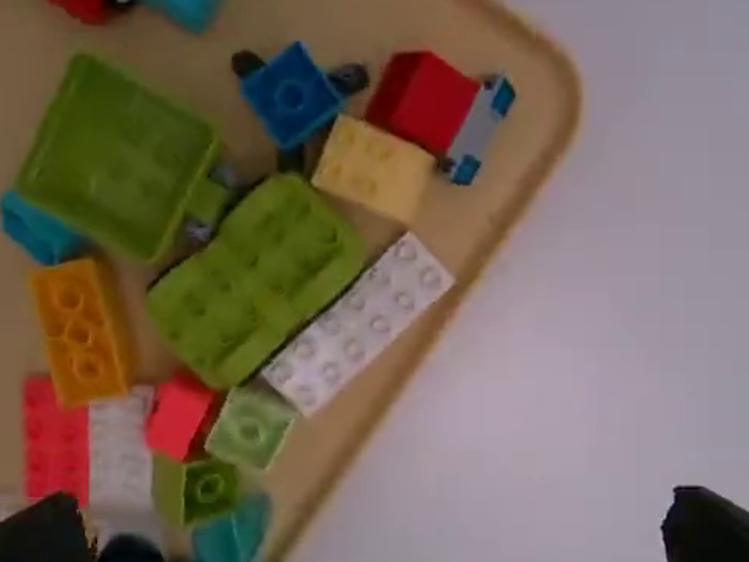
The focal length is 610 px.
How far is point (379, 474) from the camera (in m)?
0.306
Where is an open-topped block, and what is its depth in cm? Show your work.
Location: (118, 158)
Edge pixels: (87, 235), (166, 101)
Size in the image = √((166 − 87)² + (235 − 101)²) = 156 px
True size ≈ 6.2 cm
Depth = focal length × true size ÷ size in the image = 610 × 6.2 ÷ 156 = 24.2 cm
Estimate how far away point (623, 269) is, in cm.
28.7
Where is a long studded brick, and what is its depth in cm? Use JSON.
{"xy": [354, 323], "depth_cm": 28.1}
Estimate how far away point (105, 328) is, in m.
0.271
